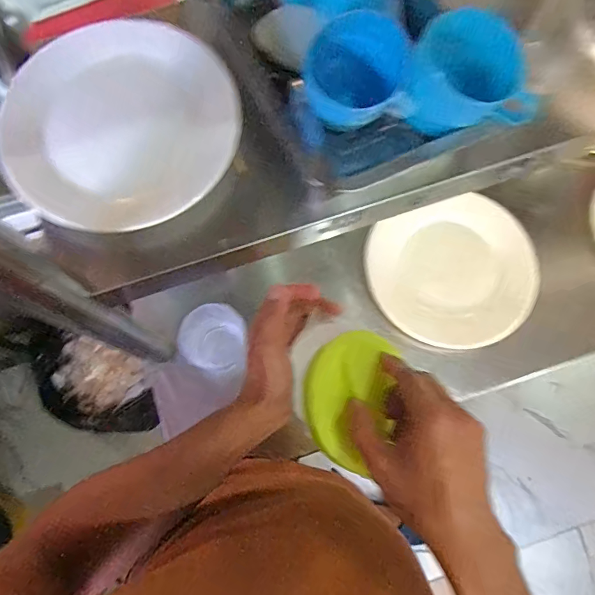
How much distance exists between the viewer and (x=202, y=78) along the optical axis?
0.374 metres

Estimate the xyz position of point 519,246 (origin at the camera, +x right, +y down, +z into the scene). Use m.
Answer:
(0.336, -0.076, 0.690)

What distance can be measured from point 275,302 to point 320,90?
187 millimetres

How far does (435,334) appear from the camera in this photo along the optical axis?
2.208 ft

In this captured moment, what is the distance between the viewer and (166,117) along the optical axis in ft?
1.231

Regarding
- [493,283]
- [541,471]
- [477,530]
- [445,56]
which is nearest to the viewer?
[477,530]

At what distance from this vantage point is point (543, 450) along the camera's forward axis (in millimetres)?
1478

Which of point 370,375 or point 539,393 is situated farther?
point 539,393

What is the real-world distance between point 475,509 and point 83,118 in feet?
1.414

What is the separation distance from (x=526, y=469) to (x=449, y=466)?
138.2 centimetres

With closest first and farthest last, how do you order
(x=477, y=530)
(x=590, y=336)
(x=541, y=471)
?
(x=477, y=530) → (x=590, y=336) → (x=541, y=471)

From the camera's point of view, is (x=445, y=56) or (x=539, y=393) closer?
(x=445, y=56)

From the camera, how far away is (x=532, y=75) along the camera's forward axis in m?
0.412

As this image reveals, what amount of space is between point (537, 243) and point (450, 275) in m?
0.183

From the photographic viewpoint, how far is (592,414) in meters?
1.489

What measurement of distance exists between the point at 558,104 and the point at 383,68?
0.176 meters

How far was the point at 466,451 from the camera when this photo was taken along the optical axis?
1.028 ft

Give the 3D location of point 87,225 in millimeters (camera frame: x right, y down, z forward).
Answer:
(-168, -57, 330)

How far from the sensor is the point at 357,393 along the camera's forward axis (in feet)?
1.256

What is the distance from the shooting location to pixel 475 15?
346mm

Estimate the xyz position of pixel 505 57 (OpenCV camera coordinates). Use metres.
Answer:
(0.159, -0.186, 0.353)

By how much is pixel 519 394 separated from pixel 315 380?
4.293 feet

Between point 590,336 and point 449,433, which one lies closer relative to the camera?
point 449,433
